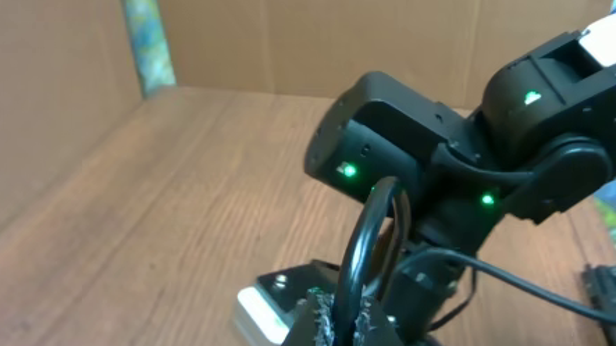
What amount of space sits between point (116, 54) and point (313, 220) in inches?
18.97

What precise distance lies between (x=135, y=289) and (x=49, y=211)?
21.4 cm

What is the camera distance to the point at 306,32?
0.833 meters

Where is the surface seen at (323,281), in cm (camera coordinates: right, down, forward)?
(1.0, 6.3, 26.7)

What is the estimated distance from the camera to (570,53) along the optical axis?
0.234 metres

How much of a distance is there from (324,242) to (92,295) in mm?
273

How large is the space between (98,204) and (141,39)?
38.2cm

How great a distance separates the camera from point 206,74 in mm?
946

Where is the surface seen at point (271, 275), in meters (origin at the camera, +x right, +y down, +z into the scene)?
(-0.019, 0.055, 0.247)

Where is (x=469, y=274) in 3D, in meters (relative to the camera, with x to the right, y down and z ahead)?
(0.194, 0.122, 0.531)

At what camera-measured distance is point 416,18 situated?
768mm

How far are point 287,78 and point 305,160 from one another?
2.175 feet

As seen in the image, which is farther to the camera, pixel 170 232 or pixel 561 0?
pixel 561 0

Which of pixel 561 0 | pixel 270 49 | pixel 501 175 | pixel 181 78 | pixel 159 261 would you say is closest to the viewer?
pixel 501 175

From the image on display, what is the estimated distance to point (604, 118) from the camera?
8.15 inches

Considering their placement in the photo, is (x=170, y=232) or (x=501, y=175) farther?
(x=170, y=232)

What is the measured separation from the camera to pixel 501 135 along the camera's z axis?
0.235 m

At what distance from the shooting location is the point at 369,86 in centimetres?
24.0

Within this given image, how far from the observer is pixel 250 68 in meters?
0.909

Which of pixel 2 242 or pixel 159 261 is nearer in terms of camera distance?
pixel 159 261

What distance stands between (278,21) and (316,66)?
0.108m

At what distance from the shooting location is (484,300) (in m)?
0.501

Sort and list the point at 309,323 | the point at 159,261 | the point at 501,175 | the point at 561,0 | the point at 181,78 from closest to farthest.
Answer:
the point at 309,323
the point at 501,175
the point at 159,261
the point at 561,0
the point at 181,78
